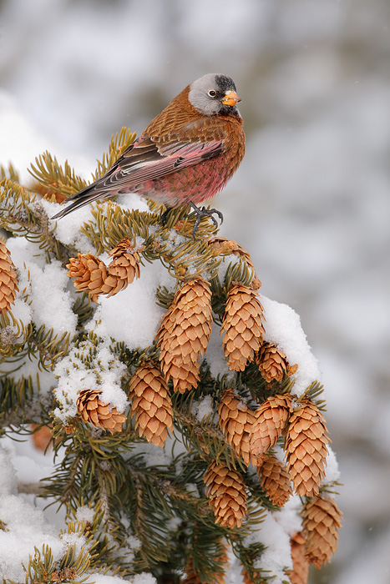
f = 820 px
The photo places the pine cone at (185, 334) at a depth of 43 cm.
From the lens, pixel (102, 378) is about 44 cm away.
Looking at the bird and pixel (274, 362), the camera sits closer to pixel (274, 362).
